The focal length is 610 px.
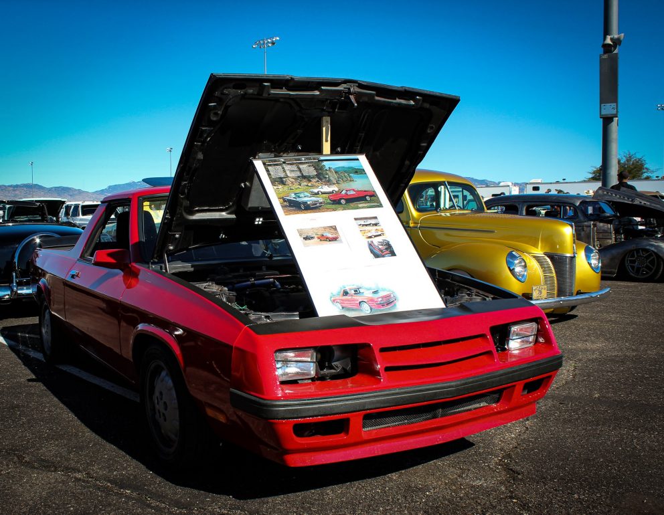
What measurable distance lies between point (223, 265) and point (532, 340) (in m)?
2.18

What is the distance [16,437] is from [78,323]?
100cm

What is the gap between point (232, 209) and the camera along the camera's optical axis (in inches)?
160

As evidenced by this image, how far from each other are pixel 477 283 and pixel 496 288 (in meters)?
0.16

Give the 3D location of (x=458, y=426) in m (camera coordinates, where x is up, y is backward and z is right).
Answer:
(-0.80, -2.90, 0.60)

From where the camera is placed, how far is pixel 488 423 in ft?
9.86

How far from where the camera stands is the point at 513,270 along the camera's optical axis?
650 cm

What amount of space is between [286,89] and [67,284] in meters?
2.47

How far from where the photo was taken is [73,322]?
4.62 metres

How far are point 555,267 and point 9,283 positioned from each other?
6.60 meters

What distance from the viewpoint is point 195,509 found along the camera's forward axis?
2.77 meters

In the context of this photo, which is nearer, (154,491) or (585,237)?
(154,491)

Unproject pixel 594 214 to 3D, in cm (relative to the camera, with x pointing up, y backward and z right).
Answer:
(75, -1063, 458)

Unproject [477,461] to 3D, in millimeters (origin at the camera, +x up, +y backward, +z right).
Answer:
(-1098, -3277, 785)

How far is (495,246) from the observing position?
6.80 meters

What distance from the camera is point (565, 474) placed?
3105 millimetres

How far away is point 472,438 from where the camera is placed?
362cm

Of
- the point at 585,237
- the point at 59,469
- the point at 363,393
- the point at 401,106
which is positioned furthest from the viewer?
the point at 585,237

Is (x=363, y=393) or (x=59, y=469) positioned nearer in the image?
(x=363, y=393)

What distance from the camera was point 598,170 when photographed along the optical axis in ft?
235

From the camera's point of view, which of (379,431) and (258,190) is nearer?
(379,431)

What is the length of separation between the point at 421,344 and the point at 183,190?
1.70 meters

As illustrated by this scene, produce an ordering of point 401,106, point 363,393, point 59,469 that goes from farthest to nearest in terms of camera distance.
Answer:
point 401,106 → point 59,469 → point 363,393
